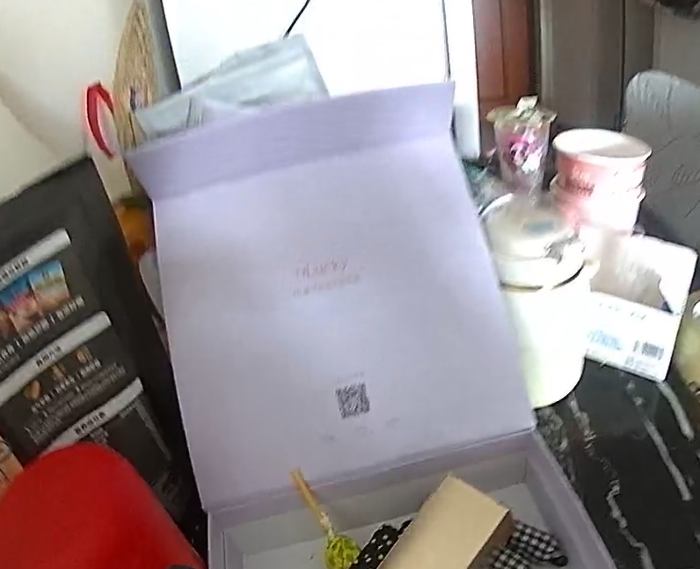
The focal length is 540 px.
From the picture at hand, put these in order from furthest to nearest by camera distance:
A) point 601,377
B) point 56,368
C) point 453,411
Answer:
point 601,377 → point 453,411 → point 56,368

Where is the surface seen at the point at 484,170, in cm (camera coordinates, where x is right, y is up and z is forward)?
(19.5, 17.8, 78.8)

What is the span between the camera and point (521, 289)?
359 millimetres

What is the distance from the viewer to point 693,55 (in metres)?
1.69

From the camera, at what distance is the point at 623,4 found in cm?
247.8

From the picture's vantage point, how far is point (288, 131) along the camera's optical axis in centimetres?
35.9

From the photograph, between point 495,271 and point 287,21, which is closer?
point 495,271

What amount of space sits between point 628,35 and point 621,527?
2.99 m

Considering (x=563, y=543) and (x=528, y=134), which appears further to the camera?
(x=528, y=134)

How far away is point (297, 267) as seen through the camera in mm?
359

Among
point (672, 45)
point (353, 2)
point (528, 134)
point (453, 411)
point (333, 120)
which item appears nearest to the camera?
point (453, 411)

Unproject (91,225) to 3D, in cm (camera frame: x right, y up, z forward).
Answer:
(-14.8, 4.1, 28.7)

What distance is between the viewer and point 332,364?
1.109ft

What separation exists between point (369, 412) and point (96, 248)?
0.20 meters

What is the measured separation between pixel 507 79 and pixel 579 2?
935 millimetres

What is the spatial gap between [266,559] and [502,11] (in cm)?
387.9

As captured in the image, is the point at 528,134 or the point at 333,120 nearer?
the point at 333,120

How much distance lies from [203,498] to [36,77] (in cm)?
55.9

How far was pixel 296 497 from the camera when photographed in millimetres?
319

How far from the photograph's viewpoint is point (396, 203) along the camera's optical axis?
37.2 centimetres

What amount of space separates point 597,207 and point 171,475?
15.82 inches

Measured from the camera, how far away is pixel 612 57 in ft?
8.81

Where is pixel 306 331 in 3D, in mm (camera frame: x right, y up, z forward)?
(-28, -30, 345)
